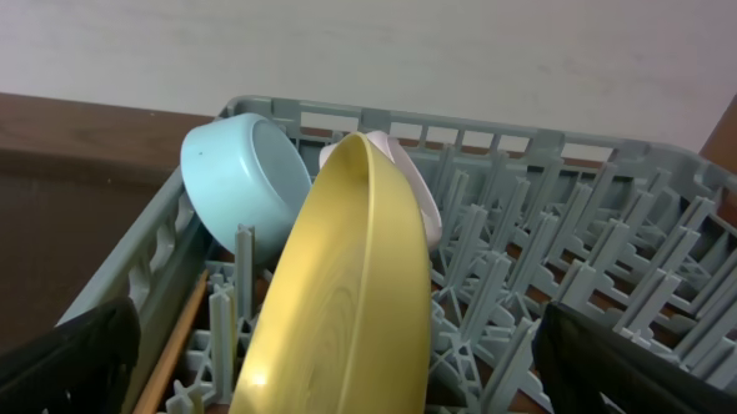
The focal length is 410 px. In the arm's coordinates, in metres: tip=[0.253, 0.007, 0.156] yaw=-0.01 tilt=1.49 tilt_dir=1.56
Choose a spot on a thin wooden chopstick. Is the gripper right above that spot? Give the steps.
Thin wooden chopstick: at (178, 337)
Spot straight below the gripper: below the image
Offset right in the image ≈ -0.091 m
Offset up in the image ≈ 0.110 m
Image right, in the arm's axes = (cos(yaw), sin(yaw)) = (cos(-0.01), sin(-0.01)) = (1.000, -0.010)
Image up, in the arm's axes = (-sin(yaw), cos(yaw)) = (0.010, 1.000)
Move = offset right · image right + offset up · image up = -0.091 · (1.000, -0.010) + 0.110 · (0.010, 1.000) = (-0.090, 0.111) m
Target = tip + move = (0.253, 0.007) + (-0.090, 0.111) = (0.163, 0.118) m
Distance to move = √((-0.090)² + 0.111²) = 0.143 m
Lined up (within 0.02 m)? 0.143 ≥ 0.02, so no
